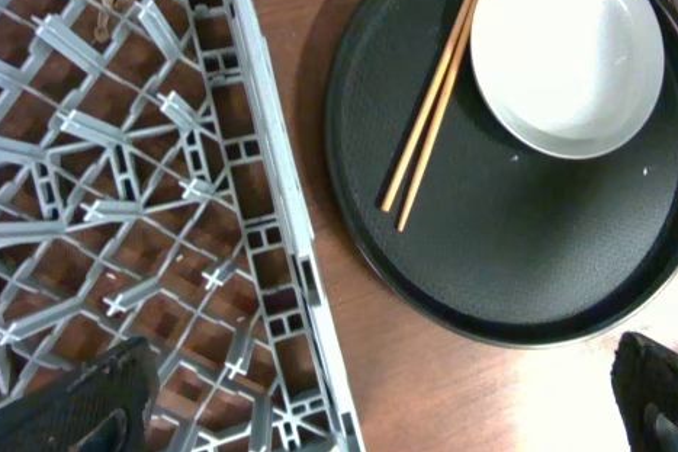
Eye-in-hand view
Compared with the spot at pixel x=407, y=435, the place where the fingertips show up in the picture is higher.
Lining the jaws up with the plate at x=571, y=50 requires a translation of 16.5 cm right and 0.2 cm up.
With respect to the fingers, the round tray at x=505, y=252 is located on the right.
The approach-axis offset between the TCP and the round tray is 27.1 cm.
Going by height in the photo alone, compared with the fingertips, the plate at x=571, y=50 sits higher.
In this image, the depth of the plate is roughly 42.6 cm.
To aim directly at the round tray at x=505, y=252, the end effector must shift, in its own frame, down.
